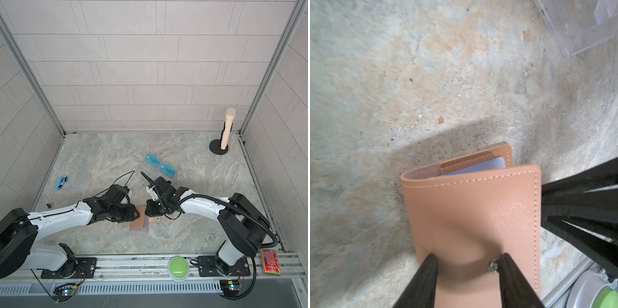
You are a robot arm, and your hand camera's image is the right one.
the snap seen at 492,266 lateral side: right
